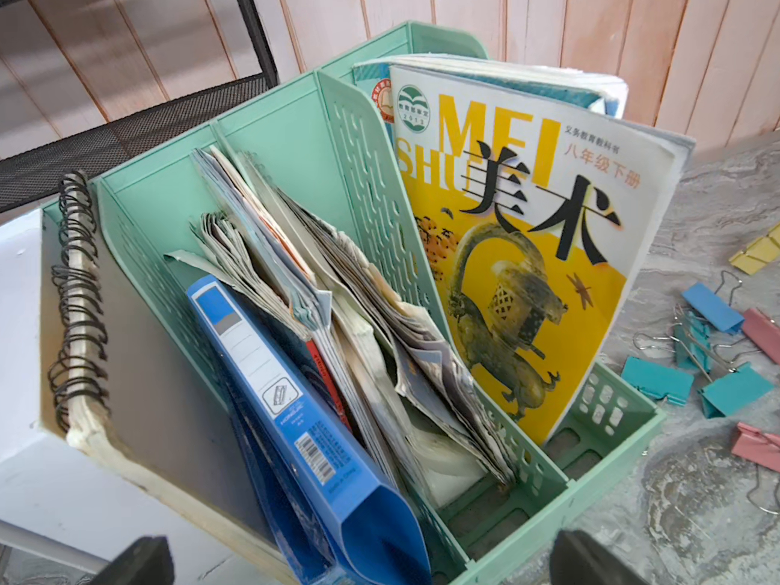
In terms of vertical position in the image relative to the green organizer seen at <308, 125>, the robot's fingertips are further down.
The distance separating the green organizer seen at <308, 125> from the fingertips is 27.7 cm.
